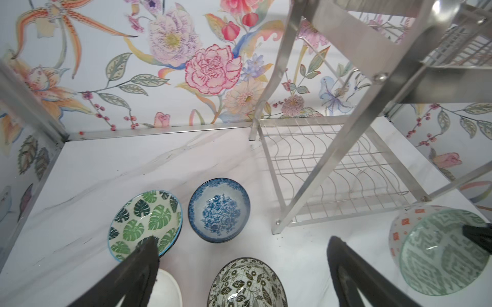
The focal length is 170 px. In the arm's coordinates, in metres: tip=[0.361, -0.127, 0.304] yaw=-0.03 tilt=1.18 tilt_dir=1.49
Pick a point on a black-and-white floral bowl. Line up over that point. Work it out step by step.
Black-and-white floral bowl: at (246, 284)
Spot straight below the gripper: (225, 286)
Error right in the image ~ 0.038 m
Error up in the image ~ 0.004 m
Image right, in the arm's axes = (cos(yaw), sin(yaw)) = (cos(-0.03), sin(-0.03)) = (1.000, -0.030)
Image up, in the arm's axes = (-sin(yaw), cos(yaw)) = (0.030, 1.000)
Move = error right * image right + error up * image up = 0.038 * (1.000, -0.030) + 0.004 * (0.030, 1.000) = (0.038, 0.003) m
New position = tip + move = (0.361, -0.127) + (0.038, 0.003) = (0.399, -0.124) m
Length of the move = sqrt(0.038**2 + 0.003**2) = 0.038 m
Lined up before moving (within 0.02 m)? 0.038 >= 0.02, so no
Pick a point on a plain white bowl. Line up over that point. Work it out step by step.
Plain white bowl: at (169, 289)
Spot straight below the gripper: (225, 286)
Error right in the image ~ -0.093 m
Error up in the image ~ -0.003 m
Image right, in the arm's axes = (cos(yaw), sin(yaw)) = (cos(-0.03), sin(-0.03)) = (1.000, -0.030)
Image up, in the arm's axes = (-sin(yaw), cos(yaw)) = (0.030, 1.000)
Move = error right * image right + error up * image up = -0.093 * (1.000, -0.030) + (-0.003) * (0.030, 1.000) = (-0.093, 0.000) m
New position = tip + move = (0.361, -0.127) + (-0.093, 0.000) = (0.268, -0.127) m
Length of the move = sqrt((-0.093)**2 + 0.000**2) = 0.093 m
Lined up before moving (within 0.02 m)? 0.093 >= 0.02, so no
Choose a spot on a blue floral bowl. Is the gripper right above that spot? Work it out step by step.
Blue floral bowl: at (218, 209)
Spot straight below the gripper: (225, 286)
Error right in the image ~ -0.021 m
Error up in the image ~ 0.124 m
Image right, in the arm's axes = (cos(yaw), sin(yaw)) = (cos(-0.03), sin(-0.03)) = (1.000, -0.030)
Image up, in the arm's axes = (-sin(yaw), cos(yaw)) = (0.030, 1.000)
Move = error right * image right + error up * image up = -0.021 * (1.000, -0.030) + 0.124 * (0.030, 1.000) = (-0.017, 0.125) m
New position = tip + move = (0.361, -0.127) + (-0.017, 0.125) = (0.344, -0.002) m
Length of the move = sqrt((-0.017)**2 + 0.125**2) = 0.126 m
Lined up (within 0.02 m)? 0.126 >= 0.02, so no
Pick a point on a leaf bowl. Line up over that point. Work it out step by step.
Leaf bowl: at (145, 223)
Spot straight below the gripper: (225, 286)
Error right in the image ~ -0.163 m
Error up in the image ~ 0.094 m
Image right, in the arm's axes = (cos(yaw), sin(yaw)) = (cos(-0.03), sin(-0.03)) = (1.000, -0.030)
Image up, in the arm's axes = (-sin(yaw), cos(yaw)) = (0.030, 1.000)
Move = error right * image right + error up * image up = -0.163 * (1.000, -0.030) + 0.094 * (0.030, 1.000) = (-0.160, 0.099) m
New position = tip + move = (0.361, -0.127) + (-0.160, 0.099) = (0.201, -0.028) m
Length of the move = sqrt((-0.160)**2 + 0.099**2) = 0.188 m
Lined up before moving (within 0.02 m)? 0.188 >= 0.02, so no
